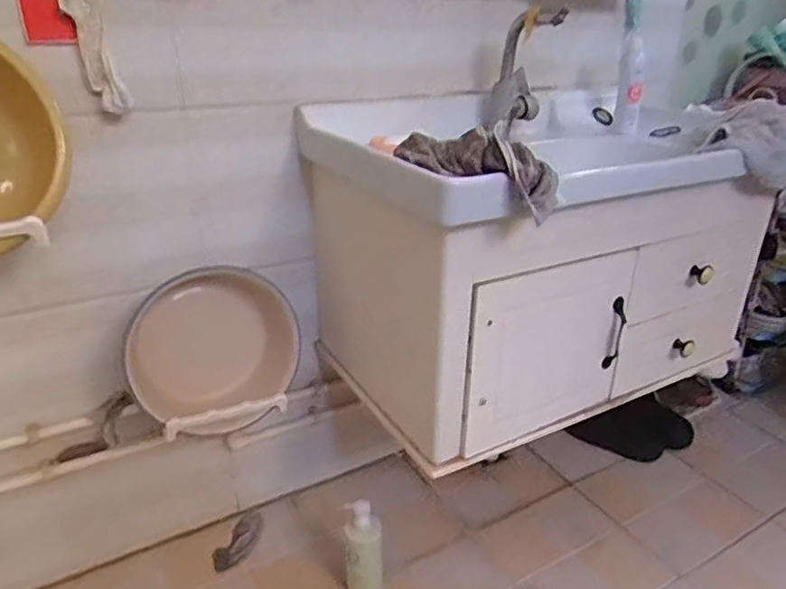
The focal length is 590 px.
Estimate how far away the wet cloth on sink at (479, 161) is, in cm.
76.2
